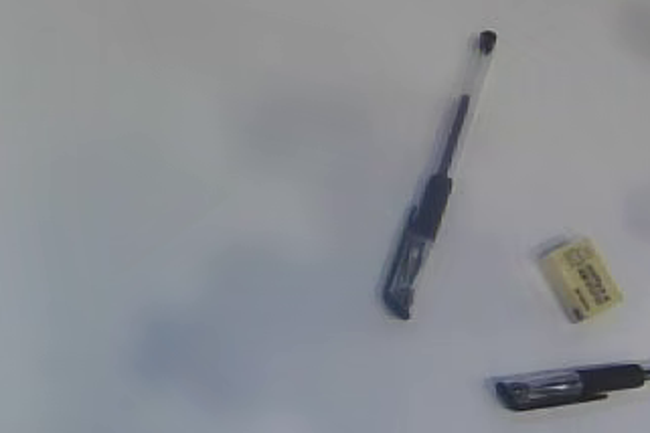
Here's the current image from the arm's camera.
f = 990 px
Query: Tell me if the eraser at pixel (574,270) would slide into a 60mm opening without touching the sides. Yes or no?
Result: yes
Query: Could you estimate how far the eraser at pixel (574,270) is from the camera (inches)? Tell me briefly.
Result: The distance from the camera to the eraser at pixel (574,270) is 16.9in.
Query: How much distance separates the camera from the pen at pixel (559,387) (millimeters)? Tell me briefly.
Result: The pen at pixel (559,387) has a depth from the camera of 412mm.
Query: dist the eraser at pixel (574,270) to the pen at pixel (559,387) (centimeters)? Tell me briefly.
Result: The distance of the eraser at pixel (574,270) from the pen at pixel (559,387) is about 5.2cm.
